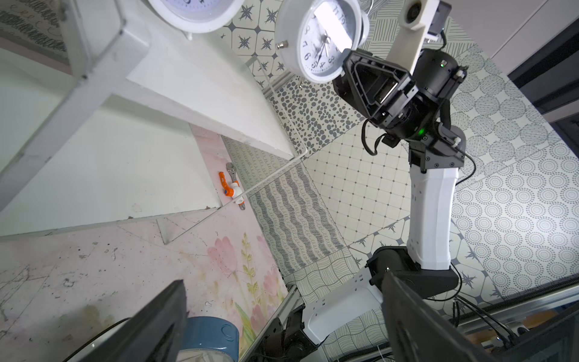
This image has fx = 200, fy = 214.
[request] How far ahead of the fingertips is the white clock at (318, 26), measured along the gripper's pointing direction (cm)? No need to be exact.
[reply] 18 cm.
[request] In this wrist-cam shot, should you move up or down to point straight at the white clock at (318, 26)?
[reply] Up.
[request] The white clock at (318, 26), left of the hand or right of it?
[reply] Right.
